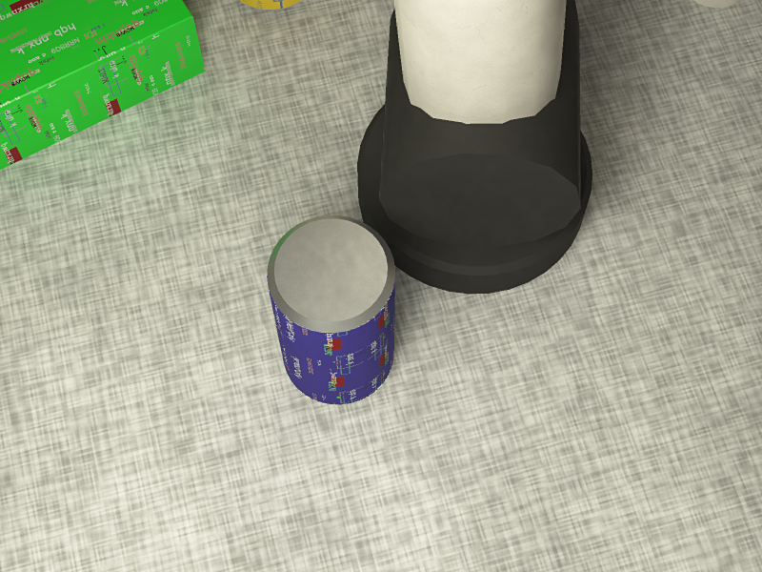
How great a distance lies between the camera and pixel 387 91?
0.728 m

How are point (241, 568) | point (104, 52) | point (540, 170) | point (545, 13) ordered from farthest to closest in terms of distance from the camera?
point (104, 52) > point (241, 568) > point (540, 170) > point (545, 13)

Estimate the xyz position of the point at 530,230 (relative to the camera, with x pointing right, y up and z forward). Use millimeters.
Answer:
(84, 31, 730)

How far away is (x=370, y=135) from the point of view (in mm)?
794

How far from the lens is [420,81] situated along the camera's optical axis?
0.653 metres

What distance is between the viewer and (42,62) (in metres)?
0.784

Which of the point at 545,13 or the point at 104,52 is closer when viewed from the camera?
the point at 545,13

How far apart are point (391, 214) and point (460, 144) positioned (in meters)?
0.079

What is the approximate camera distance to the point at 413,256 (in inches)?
30.09

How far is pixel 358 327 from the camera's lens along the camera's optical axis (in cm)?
65.5

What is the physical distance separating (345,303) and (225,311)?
152 mm

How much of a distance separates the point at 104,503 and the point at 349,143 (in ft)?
0.892

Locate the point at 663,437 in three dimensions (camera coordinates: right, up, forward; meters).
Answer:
(0.164, -0.088, 0.752)

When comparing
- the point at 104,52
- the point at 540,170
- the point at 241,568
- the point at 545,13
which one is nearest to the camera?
the point at 545,13

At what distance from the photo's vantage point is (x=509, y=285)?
0.780 metres

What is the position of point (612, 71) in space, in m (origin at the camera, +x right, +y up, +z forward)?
(0.153, 0.141, 0.854)

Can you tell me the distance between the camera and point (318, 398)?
751 millimetres

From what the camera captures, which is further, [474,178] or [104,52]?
[104,52]

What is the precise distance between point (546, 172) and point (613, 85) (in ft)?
0.677

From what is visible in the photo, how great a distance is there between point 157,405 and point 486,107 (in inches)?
10.56

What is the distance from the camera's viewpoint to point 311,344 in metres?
0.672

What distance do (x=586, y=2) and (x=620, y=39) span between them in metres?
0.037
